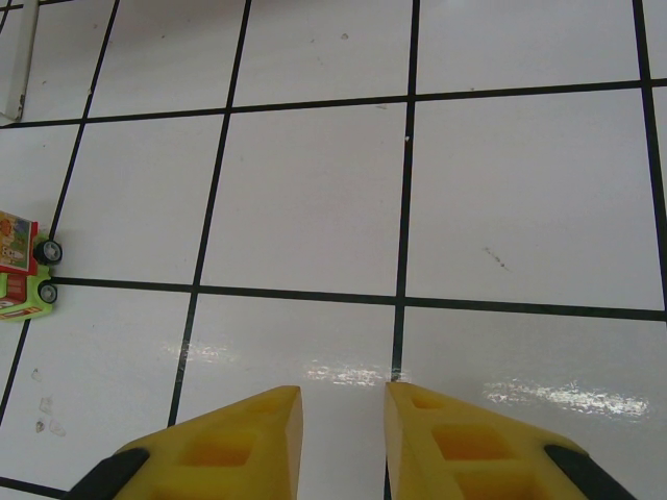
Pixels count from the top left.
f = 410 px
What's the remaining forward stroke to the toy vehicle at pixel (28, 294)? 10.7 cm.
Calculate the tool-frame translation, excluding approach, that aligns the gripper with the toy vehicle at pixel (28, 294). Left 15.7 cm, down 3.8 cm.
